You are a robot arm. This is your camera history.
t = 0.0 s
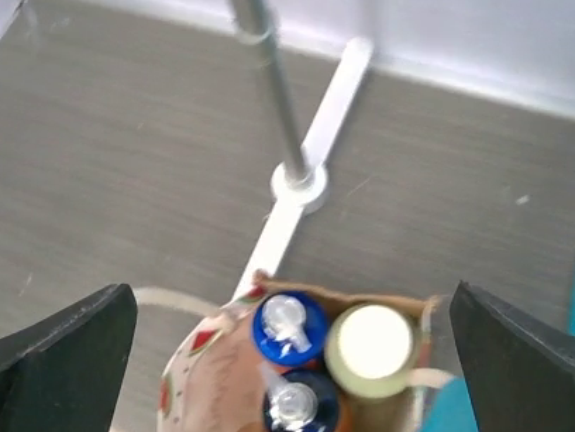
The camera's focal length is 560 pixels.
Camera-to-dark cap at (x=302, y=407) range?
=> roughly 0.338m
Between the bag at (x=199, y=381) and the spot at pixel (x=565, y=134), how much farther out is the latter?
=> roughly 0.154m
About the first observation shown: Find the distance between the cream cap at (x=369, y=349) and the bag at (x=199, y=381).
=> roughly 0.133m
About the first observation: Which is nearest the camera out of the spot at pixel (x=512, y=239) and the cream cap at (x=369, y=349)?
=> the cream cap at (x=369, y=349)
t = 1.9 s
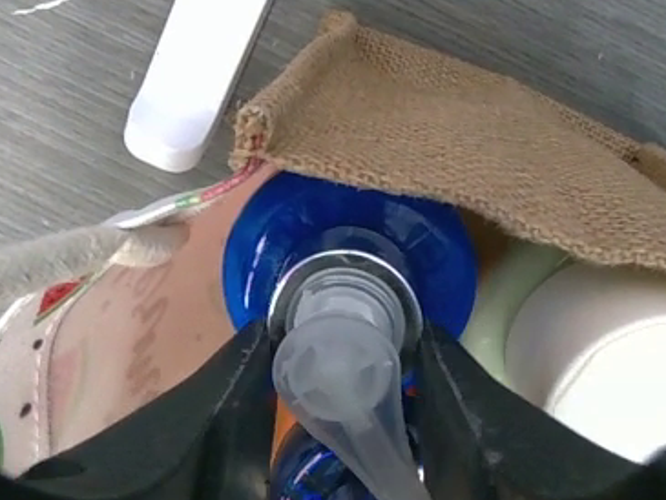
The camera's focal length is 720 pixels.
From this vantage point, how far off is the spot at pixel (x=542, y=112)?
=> roughly 0.237m
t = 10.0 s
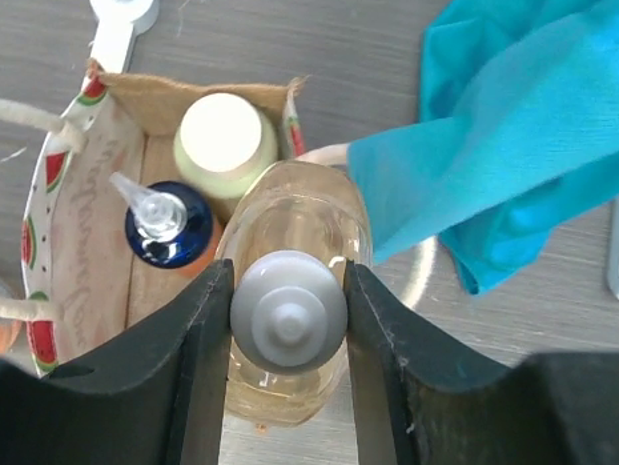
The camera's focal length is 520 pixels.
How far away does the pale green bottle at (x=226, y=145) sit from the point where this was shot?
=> roughly 0.309m
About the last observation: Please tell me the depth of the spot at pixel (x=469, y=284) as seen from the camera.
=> roughly 0.462m
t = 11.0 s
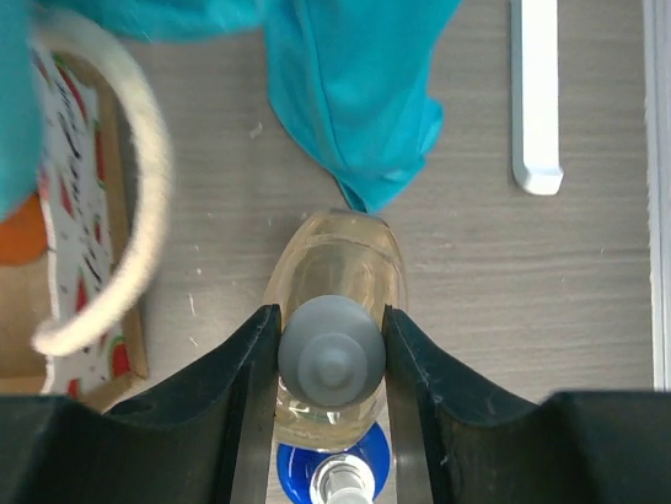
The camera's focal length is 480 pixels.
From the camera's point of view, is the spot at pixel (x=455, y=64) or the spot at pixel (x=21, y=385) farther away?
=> the spot at pixel (x=455, y=64)
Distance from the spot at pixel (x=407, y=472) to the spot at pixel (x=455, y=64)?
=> roughly 0.357m
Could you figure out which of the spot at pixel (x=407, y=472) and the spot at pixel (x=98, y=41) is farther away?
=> the spot at pixel (x=98, y=41)
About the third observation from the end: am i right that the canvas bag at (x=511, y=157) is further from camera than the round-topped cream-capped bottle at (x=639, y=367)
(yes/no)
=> yes
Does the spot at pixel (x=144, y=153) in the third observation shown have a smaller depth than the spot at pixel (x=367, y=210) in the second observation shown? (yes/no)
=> no
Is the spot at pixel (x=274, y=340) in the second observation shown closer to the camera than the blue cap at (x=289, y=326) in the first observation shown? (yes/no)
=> yes
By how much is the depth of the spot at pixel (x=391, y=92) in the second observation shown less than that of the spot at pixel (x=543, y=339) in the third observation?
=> 0.272m
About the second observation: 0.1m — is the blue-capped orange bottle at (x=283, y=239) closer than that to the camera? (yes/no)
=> no
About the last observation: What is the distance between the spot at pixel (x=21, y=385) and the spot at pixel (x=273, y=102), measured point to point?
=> roughly 0.263m
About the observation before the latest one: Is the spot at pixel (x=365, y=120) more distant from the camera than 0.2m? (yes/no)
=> yes
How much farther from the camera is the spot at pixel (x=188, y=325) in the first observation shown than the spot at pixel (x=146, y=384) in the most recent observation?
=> 0.217m
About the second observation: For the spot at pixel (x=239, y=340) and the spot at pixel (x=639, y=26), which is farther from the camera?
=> the spot at pixel (x=639, y=26)
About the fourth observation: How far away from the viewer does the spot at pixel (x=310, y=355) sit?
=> roughly 0.120m
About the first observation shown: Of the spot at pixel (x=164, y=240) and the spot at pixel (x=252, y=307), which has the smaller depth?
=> the spot at pixel (x=252, y=307)
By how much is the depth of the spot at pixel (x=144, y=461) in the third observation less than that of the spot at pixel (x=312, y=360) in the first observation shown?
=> 0.332m
